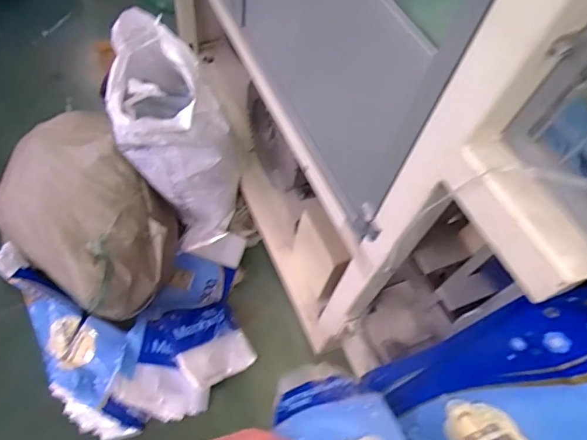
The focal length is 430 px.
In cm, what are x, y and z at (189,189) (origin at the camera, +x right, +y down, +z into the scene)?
(-34.2, -9.9, 137.6)

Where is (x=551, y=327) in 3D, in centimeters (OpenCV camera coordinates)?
(29.8, 12.7, 54.1)

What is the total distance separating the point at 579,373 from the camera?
0.53 metres

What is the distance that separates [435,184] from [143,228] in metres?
0.97

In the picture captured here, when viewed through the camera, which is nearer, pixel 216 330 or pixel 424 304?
pixel 424 304

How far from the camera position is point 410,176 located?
0.60 metres

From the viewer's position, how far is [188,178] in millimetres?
1328

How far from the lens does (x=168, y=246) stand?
4.430 ft

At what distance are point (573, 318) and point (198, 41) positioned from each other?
1.63 m

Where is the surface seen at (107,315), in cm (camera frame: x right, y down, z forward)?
(-56.6, 29.0, 124.4)

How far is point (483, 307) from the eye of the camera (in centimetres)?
68.4

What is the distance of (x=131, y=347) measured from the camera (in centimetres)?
127.8

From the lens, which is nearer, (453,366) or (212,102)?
(453,366)

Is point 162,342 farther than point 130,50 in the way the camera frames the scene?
Yes

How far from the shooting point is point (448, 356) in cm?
70.5

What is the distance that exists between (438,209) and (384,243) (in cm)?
10.9

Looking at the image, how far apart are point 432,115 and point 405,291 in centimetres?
55.9

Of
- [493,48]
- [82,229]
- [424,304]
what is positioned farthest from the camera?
[82,229]

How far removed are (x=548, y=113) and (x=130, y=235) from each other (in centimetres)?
110.6

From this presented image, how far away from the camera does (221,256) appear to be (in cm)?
150.7

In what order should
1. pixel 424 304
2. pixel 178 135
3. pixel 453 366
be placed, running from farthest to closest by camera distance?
1. pixel 178 135
2. pixel 424 304
3. pixel 453 366

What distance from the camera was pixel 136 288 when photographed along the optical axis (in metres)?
1.25

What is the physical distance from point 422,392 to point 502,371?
0.17m
